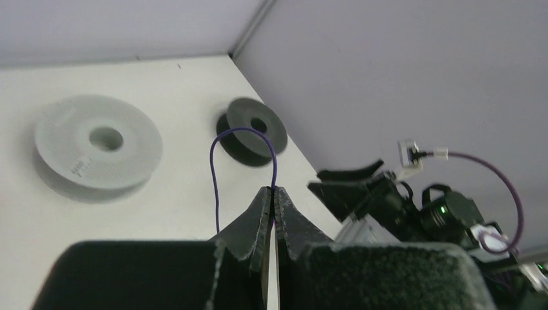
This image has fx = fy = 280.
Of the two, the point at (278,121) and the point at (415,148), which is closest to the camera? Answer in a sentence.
Depth-wise, of the point at (278,121) and the point at (415,148), the nearer is the point at (415,148).
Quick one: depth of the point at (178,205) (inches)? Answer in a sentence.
The z-distance from the camera to the point at (178,205) is 23.3 inches.
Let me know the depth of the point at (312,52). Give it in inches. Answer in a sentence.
The scene depth at the point at (312,52) is 34.2 inches.
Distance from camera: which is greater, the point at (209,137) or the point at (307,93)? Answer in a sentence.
Of the point at (209,137) and the point at (307,93), the one with the larger depth is the point at (307,93).
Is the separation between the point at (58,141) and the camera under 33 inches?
yes
